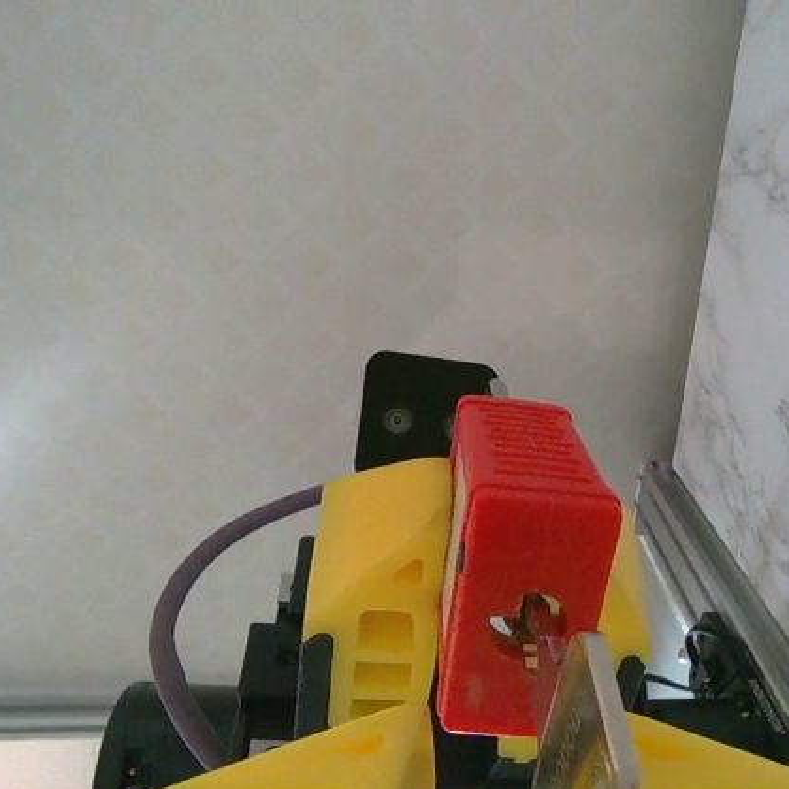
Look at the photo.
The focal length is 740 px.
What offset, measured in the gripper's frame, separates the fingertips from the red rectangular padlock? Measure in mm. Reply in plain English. Getting the fingertips onto the red rectangular padlock requires moving 2 mm to the right, 24 mm up and 15 mm forward.
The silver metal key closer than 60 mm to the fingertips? Yes.
